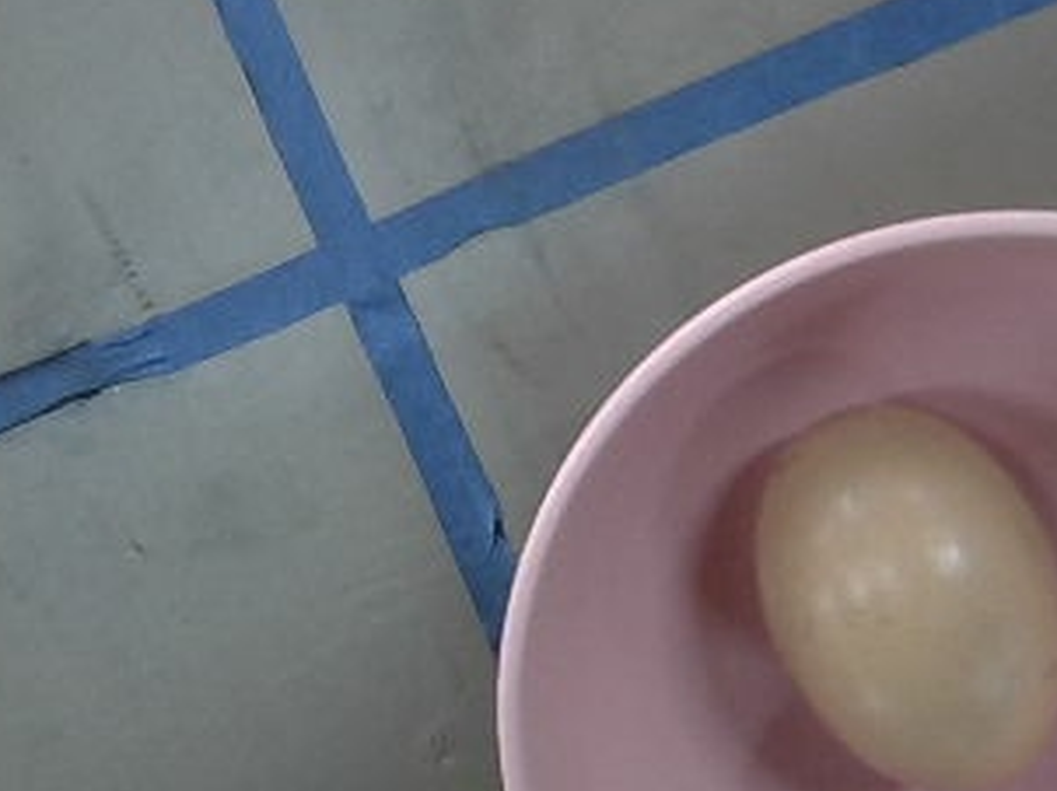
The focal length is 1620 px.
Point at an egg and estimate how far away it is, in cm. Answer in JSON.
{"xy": [908, 565], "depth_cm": 22.9}
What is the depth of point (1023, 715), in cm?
23.0
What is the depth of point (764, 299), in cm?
20.7
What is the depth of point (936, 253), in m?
0.21
